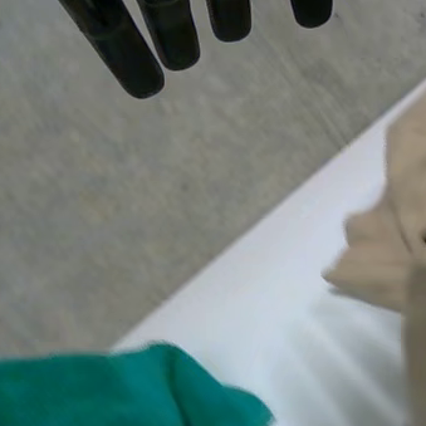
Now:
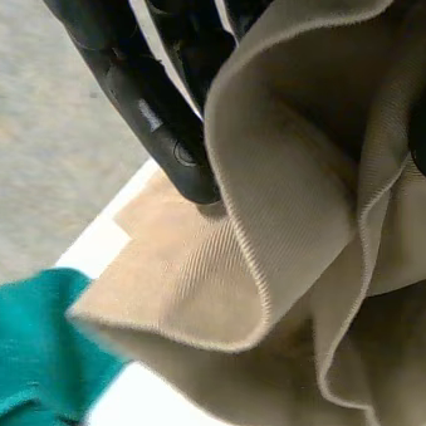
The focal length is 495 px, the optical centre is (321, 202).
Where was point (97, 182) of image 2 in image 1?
[169, 269]
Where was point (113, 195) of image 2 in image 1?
[182, 283]
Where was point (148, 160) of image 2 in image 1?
[221, 252]
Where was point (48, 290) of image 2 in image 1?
[162, 363]
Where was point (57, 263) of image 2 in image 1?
[115, 345]
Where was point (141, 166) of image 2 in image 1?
[212, 258]
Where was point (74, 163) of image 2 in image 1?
[153, 248]
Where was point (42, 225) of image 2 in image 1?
[110, 305]
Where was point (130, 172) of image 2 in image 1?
[201, 262]
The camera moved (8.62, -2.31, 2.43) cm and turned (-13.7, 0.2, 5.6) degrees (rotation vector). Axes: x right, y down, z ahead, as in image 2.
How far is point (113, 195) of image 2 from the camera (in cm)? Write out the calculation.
Same point in image 1: (182, 283)
Lens distortion: small
With the camera's turn undone = (182, 283) rotated by (13.7, -0.2, -5.6) degrees = (185, 177)
Disparity in x = 185 − 113 = 72 px
Pixels from centre = 185 − 321 = -136 px
Depth = (focal length × move right − pixels from centre × move ahead) ÷ disparity = (495 × 8.62 − (-136) × 2.43) ÷ 72 = (4266.9 − (-330.48)) ÷ 72 = 4597.38 ÷ 72 = 63.9 cm
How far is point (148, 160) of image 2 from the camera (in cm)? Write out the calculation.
Same point in image 1: (221, 252)
Lens distortion: small
With the camera's turn undone = (221, 252) rotated by (13.7, -0.2, -5.6) degrees = (219, 143)
Disparity in x = 219 − 148 = 71 px
Pixels from centre = 219 − 321 = -102 px
Depth = (focal length × move right − pixels from centre × move ahead) ÷ disparity = (495 × 8.62 − (-102) × 2.43) ÷ 71 = (4266.9 − (-247.86)) ÷ 71 = 4514.76 ÷ 71 = 63.6 cm
